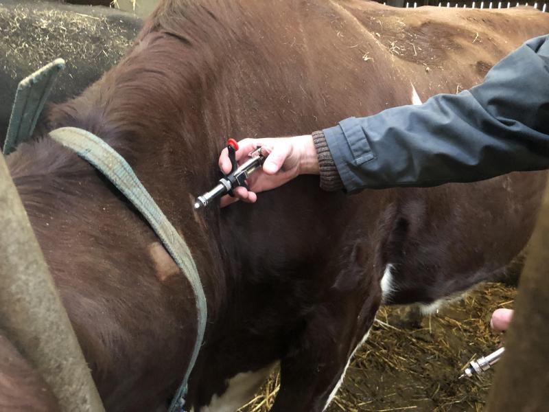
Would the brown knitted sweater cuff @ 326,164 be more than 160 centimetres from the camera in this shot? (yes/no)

No

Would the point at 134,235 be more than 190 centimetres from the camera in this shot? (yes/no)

No

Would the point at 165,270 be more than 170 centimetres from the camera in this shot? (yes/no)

No

